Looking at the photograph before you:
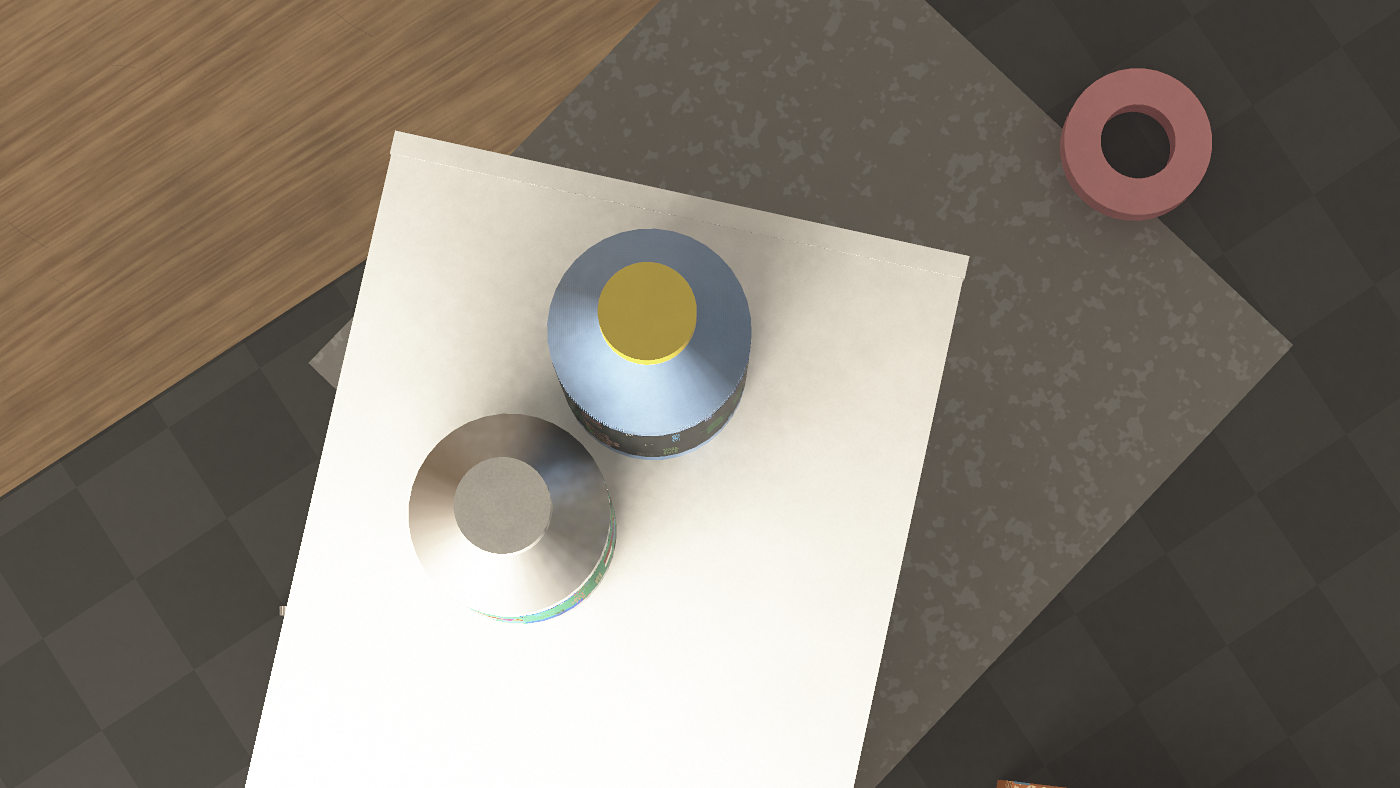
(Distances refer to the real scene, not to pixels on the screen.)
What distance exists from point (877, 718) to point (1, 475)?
0.943 meters

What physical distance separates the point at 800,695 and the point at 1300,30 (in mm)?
476

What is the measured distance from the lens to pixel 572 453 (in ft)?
3.881

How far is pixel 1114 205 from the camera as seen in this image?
1.579m

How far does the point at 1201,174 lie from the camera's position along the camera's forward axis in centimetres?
158.0

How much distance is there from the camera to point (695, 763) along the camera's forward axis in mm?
1275

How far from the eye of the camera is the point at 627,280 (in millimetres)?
1123

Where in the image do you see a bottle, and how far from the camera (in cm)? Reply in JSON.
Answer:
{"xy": [513, 519], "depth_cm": 114.5}

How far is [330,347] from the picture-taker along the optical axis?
1.592m

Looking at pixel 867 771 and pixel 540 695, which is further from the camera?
pixel 867 771

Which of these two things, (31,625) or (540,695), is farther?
(31,625)

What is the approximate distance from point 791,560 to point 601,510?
0.387 feet

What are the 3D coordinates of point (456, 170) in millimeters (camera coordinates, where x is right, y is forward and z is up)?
(-85, 1294, 78)

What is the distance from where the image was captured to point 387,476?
1.284 meters

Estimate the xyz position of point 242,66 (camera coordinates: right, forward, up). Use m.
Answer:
(-0.294, 2.385, 0.210)

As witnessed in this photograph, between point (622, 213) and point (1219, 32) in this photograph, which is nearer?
point (622, 213)

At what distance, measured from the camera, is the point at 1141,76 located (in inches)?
62.36

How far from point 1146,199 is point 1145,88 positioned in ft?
0.157
